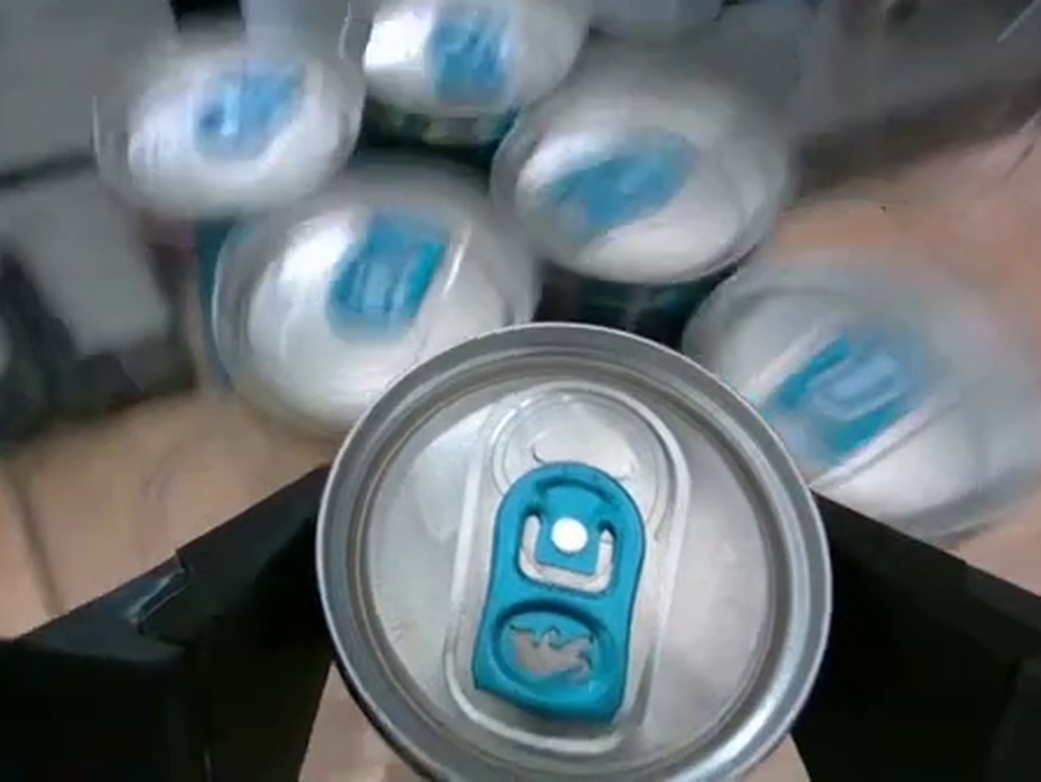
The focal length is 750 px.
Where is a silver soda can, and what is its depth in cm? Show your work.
Position in the image: (900, 391)
Edge pixels: (768, 262), (1011, 505)
Size in the image = √((1011 - 768)² + (505 - 262)²) = 344 px
Real size ≈ 5.0 cm
Depth = focal length · real size / size in the image = 750 · 5.0 / 344 = 10.9 cm
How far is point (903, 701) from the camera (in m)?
0.07
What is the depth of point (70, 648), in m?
0.06
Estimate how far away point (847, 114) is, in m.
0.33
